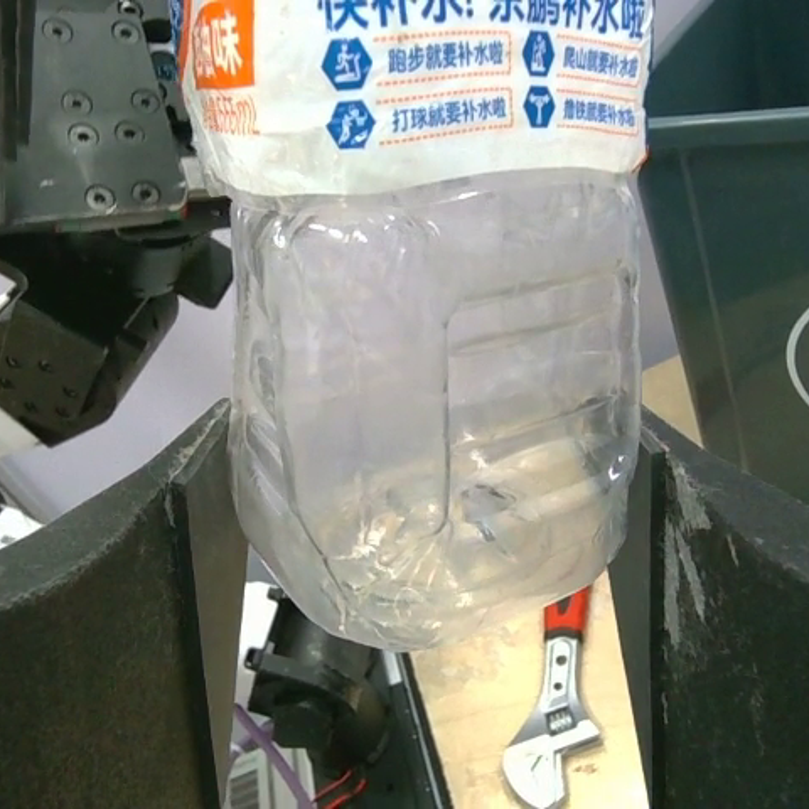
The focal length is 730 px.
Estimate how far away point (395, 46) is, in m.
0.113
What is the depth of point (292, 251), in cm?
11.9
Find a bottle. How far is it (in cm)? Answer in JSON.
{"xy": [427, 177], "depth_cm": 11.6}
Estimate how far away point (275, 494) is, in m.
0.136
